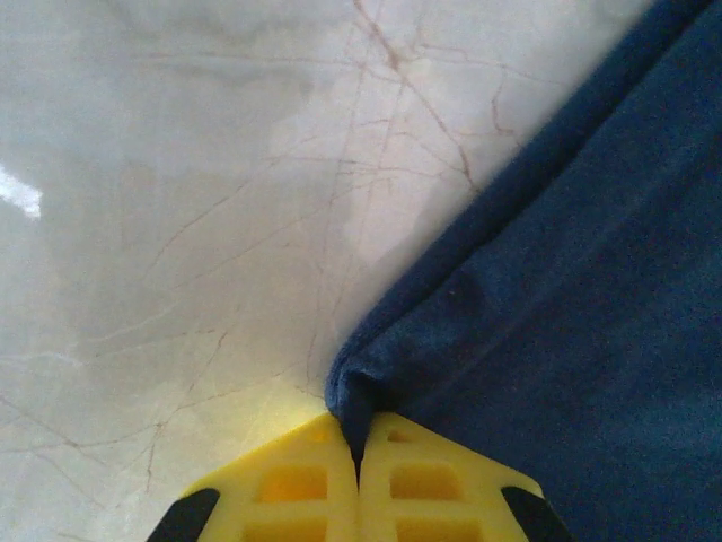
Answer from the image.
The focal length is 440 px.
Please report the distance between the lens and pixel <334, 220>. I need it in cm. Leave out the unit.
7.4
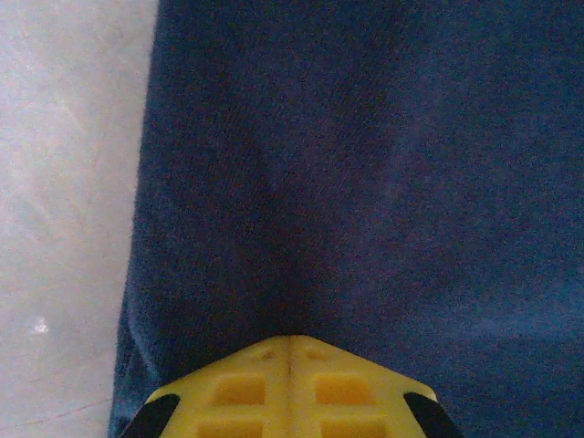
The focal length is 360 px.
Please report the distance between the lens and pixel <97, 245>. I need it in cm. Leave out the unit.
7.0
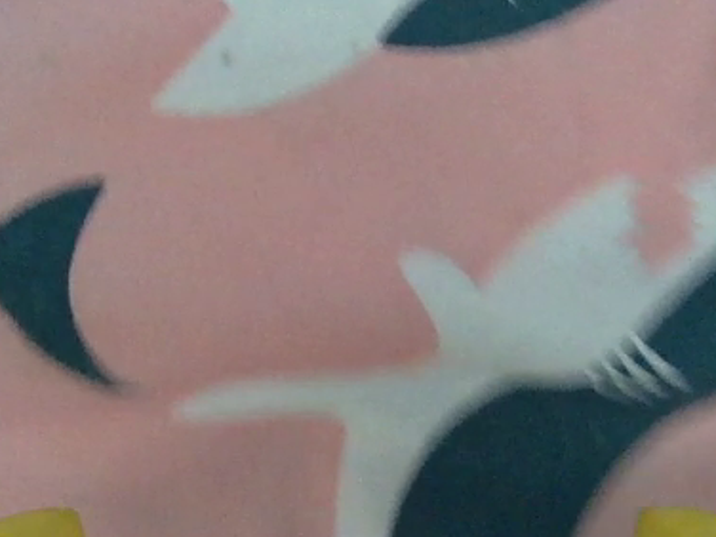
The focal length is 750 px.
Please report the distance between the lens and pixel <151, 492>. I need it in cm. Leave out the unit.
13.9
